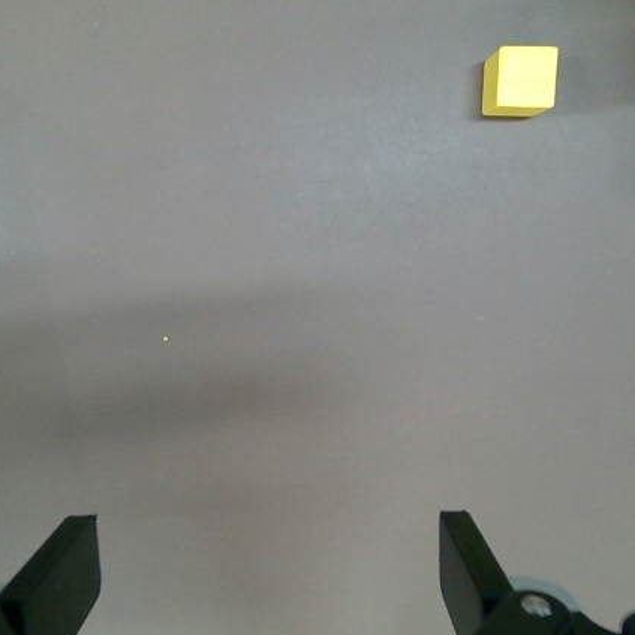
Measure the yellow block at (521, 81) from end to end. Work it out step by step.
True span ≈ 6.0 cm
Edges: (484, 81), (556, 81)
Span in pixels = 556 - 484 = 72 px
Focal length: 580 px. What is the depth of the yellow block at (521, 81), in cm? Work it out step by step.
Distance = focal length × true span / span in pixels = 580 × 6.0 / 72 = 48.3 cm
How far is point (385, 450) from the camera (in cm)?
59.5
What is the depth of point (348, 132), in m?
0.543
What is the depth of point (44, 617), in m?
0.118
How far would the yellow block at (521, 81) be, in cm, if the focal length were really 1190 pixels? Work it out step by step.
Distance = focal length × true span / span in pixels = 1190 × 6.0 / 72 = 99.2 cm
